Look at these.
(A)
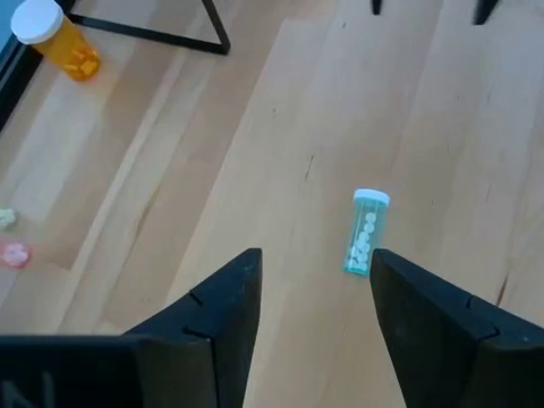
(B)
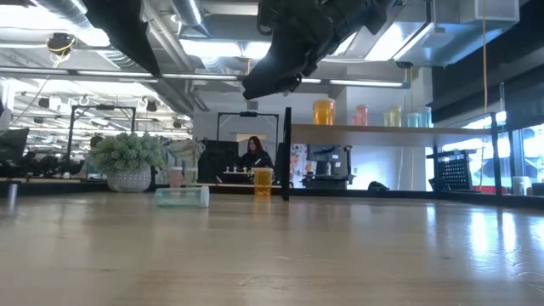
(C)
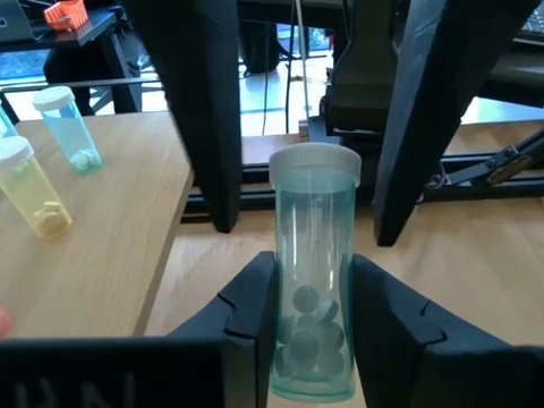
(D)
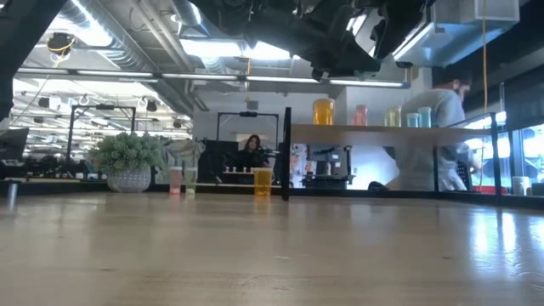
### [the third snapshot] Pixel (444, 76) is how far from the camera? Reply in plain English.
Relative to the camera, pixel (444, 76) sits at a depth of 8 centimeters.

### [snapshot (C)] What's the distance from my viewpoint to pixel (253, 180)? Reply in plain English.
The range from the camera to pixel (253, 180) is 50 centimeters.

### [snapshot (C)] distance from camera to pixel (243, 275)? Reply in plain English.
The z-distance from the camera to pixel (243, 275) is 9 centimeters.

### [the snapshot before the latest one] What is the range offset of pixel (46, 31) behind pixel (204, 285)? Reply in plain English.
With pixel (204, 285) set to zero depth, pixel (46, 31) sits at 107 centimeters.

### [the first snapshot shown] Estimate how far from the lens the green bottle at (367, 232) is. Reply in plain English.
The range from the camera to the green bottle at (367, 232) is 28 centimeters.

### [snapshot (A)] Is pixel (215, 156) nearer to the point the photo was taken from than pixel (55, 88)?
yes

